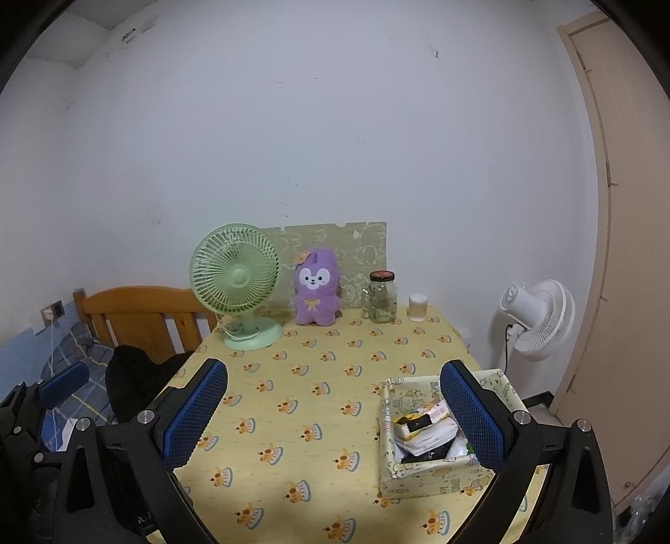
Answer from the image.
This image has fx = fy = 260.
> Reading the scene right to left like a line of text, which comes first, the purple plush toy or the white floor fan located at x=543, y=310?
A. the purple plush toy B. the white floor fan
B
> Which direction, left or right as seen in the image, should the purple plush toy be nudged to get it closer to the white floor fan located at x=543, y=310?
A. right B. left
A
